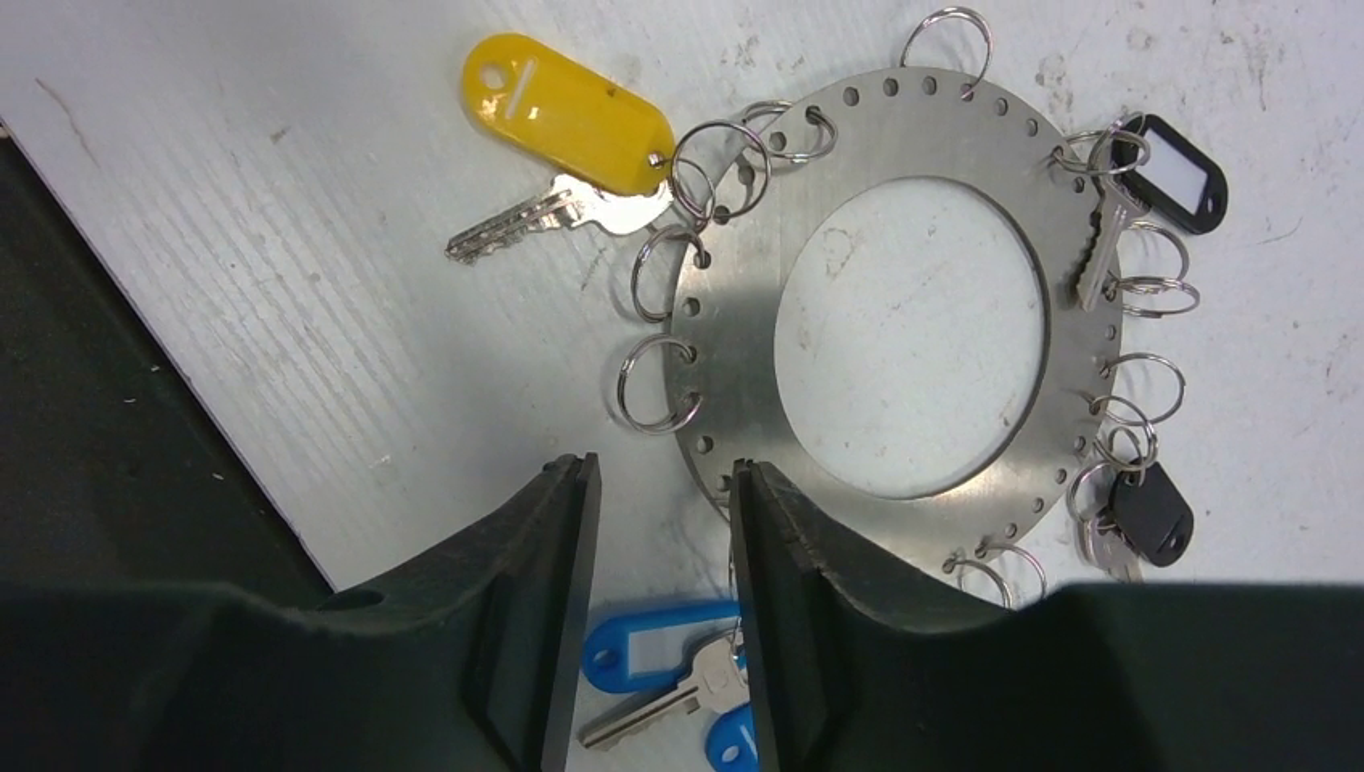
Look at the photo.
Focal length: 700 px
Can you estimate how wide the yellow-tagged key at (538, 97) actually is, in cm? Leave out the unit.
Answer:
2.1
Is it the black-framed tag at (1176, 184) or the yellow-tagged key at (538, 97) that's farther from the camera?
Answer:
black-framed tag
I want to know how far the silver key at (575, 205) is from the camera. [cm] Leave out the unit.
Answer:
15.9
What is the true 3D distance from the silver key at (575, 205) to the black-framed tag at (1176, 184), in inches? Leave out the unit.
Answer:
7.0
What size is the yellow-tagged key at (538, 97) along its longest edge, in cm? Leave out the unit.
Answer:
4.8
